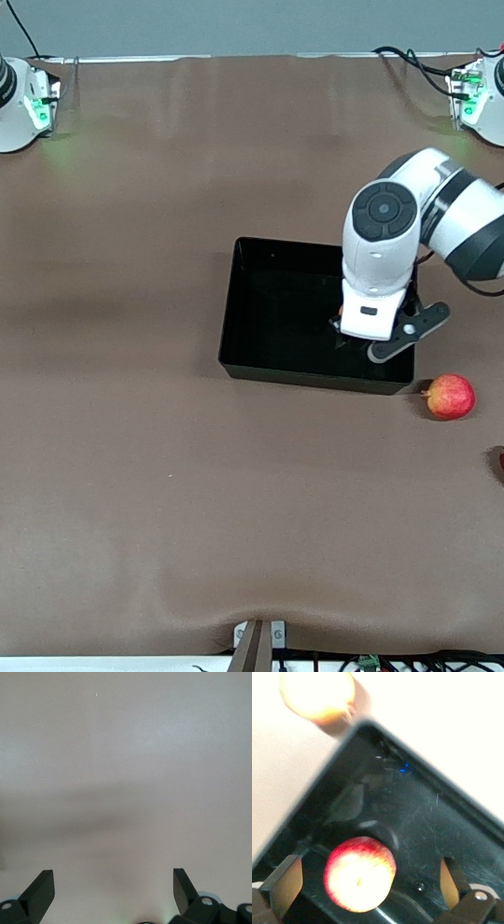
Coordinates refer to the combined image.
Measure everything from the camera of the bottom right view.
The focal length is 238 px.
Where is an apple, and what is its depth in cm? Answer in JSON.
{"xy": [359, 873], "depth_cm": 22.7}
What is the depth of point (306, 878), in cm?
30.5
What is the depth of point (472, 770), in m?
0.275
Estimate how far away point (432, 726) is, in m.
0.276
